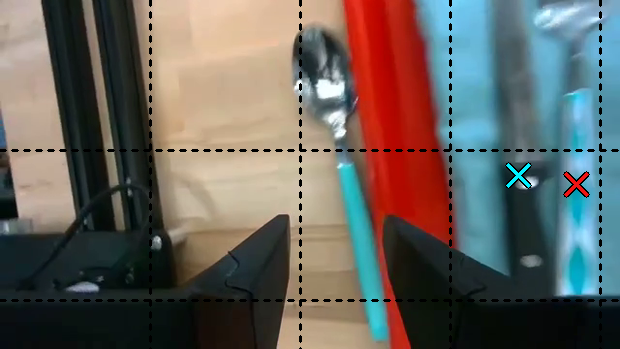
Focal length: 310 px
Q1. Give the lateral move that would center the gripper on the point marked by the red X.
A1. 12.4 cm to the right, approximately.

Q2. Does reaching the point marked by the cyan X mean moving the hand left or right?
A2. Pretty sure it's right.

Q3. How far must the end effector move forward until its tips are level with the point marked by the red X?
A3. The point marked by the red X: 5.1 cm.

